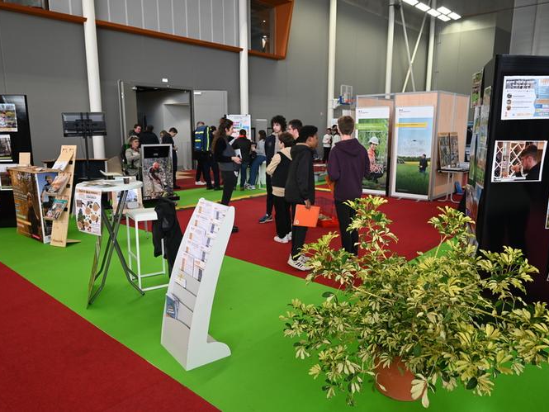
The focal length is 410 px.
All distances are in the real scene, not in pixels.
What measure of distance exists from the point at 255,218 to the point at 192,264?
13.9 feet

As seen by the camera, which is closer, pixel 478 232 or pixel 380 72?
pixel 478 232

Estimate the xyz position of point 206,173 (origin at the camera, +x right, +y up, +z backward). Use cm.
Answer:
(-160, 76, -977)

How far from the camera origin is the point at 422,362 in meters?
1.68

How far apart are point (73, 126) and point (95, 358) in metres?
4.78

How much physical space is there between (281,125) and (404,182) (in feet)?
12.3

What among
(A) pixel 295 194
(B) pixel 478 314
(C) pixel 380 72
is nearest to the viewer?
(B) pixel 478 314

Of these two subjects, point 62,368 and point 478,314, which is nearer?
point 478,314

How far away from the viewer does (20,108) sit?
604cm

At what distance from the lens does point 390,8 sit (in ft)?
60.0

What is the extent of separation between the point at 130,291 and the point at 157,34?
29.4 ft

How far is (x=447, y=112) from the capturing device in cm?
832

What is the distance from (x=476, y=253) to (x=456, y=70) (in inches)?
775

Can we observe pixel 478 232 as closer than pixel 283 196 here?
Yes

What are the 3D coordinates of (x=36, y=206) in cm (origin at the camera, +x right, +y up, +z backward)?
(-310, -1, -536)

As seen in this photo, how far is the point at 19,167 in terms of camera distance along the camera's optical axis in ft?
18.4

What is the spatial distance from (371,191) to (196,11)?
7.27 metres

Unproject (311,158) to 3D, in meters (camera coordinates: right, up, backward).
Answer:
(0.36, 0.47, -4.07)

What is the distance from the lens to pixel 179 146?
46.2 ft

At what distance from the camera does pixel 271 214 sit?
21.9ft

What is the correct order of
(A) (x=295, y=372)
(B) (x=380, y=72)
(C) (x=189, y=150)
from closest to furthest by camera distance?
(A) (x=295, y=372), (C) (x=189, y=150), (B) (x=380, y=72)

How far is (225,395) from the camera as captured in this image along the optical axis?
2.34 meters

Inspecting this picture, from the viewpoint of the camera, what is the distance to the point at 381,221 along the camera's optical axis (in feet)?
7.07
